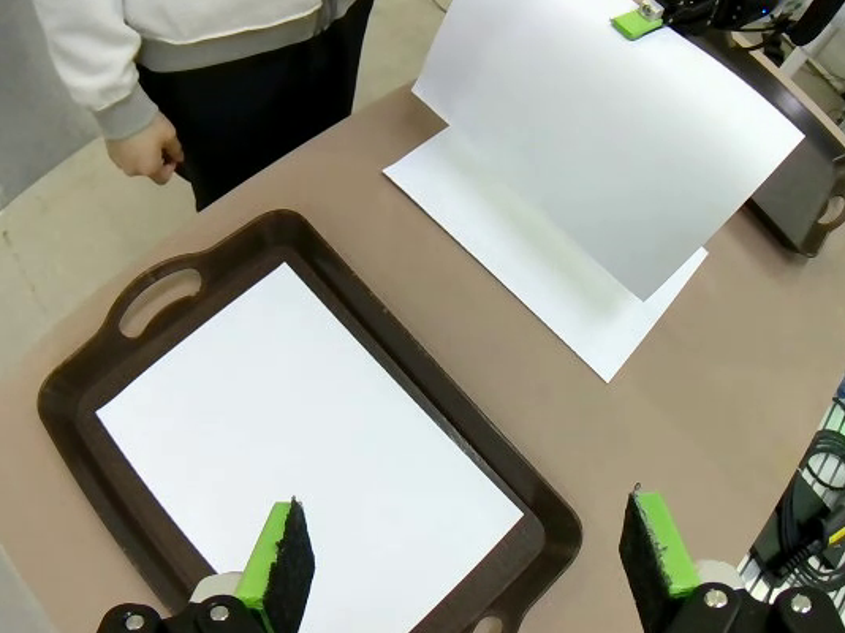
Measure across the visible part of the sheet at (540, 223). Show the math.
True span ~ 29.4 cm
Endpoints: (432, 138), (657, 317)
Span in the image = sqrt((657 - 432)**2 + (317 - 138)**2) = 288 px
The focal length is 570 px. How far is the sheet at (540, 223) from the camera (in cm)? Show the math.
Distance from the camera = focal length * true span / span in the image = 570 * 29.4 / 288 = 58.2 cm
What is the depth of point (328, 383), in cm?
45.7
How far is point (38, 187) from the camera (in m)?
1.386
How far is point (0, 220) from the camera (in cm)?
132.6
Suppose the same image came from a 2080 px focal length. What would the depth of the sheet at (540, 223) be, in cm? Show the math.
Distance from the camera = focal length * true span / span in the image = 2080 * 29.4 / 288 = 212.3 cm
